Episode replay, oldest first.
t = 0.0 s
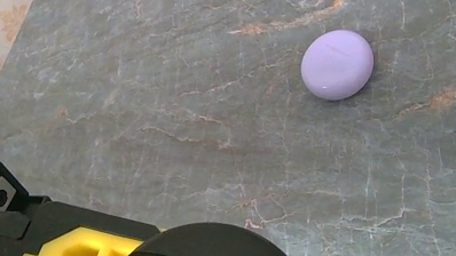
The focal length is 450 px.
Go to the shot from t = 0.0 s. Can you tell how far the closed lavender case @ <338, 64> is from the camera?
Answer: approx. 0.297 m
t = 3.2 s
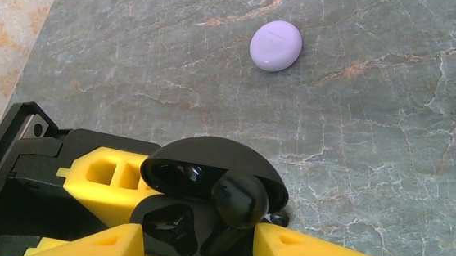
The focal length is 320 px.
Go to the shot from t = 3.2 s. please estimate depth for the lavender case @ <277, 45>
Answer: approx. 0.294 m
